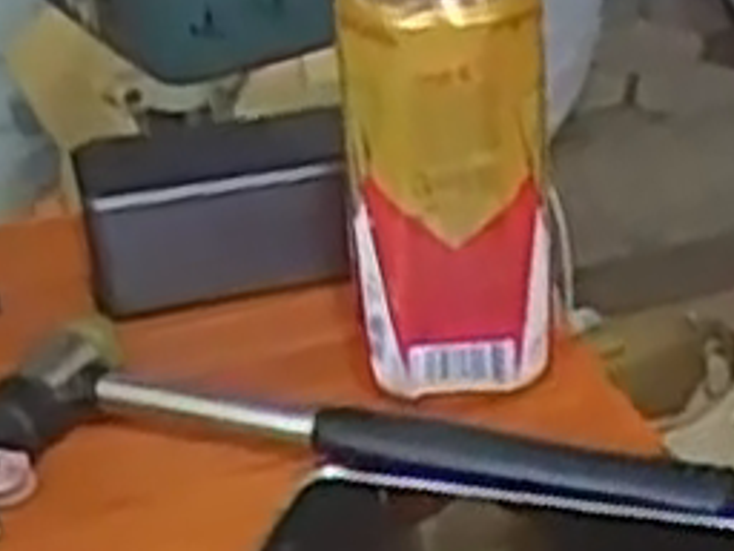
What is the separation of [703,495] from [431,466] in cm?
8.2

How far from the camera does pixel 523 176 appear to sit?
0.595 meters

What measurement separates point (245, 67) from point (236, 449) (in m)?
0.411

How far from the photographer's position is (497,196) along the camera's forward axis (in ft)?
1.954

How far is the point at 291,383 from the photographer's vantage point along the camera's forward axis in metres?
0.660

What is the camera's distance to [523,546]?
660 mm

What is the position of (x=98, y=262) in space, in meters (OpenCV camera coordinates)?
(-0.094, -0.005, 0.687)

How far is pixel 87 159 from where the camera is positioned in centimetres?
67.4

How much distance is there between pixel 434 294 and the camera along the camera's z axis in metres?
0.608

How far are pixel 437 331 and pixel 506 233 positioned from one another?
0.130ft

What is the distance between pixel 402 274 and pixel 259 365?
0.085 metres

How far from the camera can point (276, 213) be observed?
689 millimetres

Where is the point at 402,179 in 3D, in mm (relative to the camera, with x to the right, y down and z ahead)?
(11, -30, 590)

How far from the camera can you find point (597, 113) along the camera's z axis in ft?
7.020

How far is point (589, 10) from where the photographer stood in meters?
2.269

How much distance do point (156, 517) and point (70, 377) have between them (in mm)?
63

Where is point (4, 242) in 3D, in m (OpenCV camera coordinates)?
(-0.136, -0.013, 0.737)
